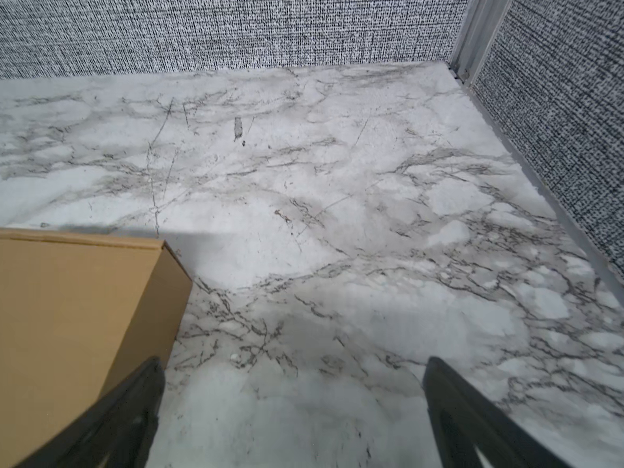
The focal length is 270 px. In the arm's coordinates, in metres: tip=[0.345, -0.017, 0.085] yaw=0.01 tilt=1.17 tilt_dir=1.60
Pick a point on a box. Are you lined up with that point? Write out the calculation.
Box: at (52, 309)
Spot straight below the gripper: (297, 406)
Gap right in the image ≈ -0.128 m
Gap up in the image ≈ 0.035 m
Image right, in the arm's axes = (cos(yaw), sin(yaw)) = (cos(0.01), sin(0.01)) = (1.000, 0.010)
Image up, in the arm's axes = (-sin(yaw), cos(yaw)) = (-0.010, 1.000)
Move = gap right × image right + gap up × image up = -0.128 × (1.000, 0.010) + 0.035 × (-0.010, 1.000) = (-0.128, 0.034) m
Goal = tip + move = (0.345, -0.017) + (-0.128, 0.034) = (0.217, 0.017) m
Length of the move = √((-0.128)² + 0.034²) = 0.132 m
Lined up (within 0.02 m)? 0.132 ≥ 0.02, so no
